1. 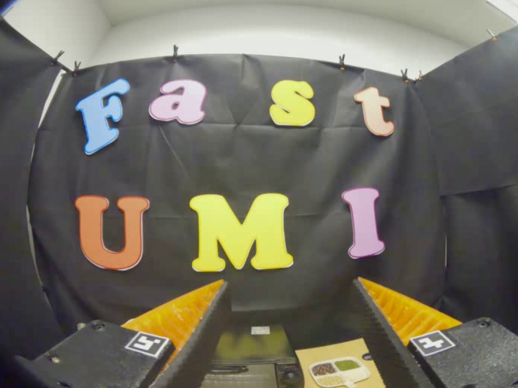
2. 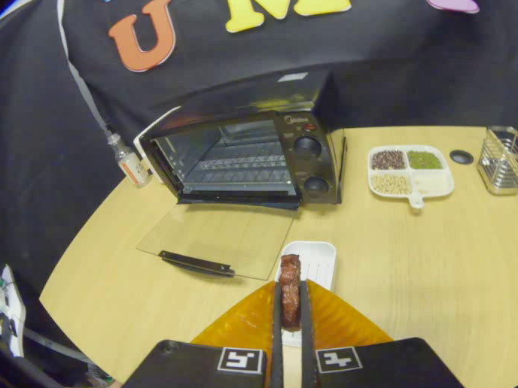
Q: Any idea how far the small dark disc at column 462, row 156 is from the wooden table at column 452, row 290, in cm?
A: 34.7 cm
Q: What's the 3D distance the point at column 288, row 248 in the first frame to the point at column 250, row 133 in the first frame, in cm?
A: 50.6 cm
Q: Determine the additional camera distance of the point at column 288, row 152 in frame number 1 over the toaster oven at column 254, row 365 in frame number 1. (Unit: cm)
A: 50.6 cm
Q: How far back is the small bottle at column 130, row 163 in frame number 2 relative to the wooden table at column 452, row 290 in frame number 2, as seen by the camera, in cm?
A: 41.7 cm
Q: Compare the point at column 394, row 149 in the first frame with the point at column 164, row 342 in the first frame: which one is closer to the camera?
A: the point at column 164, row 342 in the first frame
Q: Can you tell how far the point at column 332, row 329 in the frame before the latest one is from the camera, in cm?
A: 75.8 cm
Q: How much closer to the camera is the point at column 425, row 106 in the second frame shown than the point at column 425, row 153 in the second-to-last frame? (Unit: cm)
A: 40.1 cm
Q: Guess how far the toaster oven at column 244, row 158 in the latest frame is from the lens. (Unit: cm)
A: 52.6 cm
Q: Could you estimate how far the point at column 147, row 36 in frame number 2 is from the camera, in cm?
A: 58.8 cm
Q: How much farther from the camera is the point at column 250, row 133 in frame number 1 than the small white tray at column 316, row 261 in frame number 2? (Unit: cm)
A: 59.2 cm
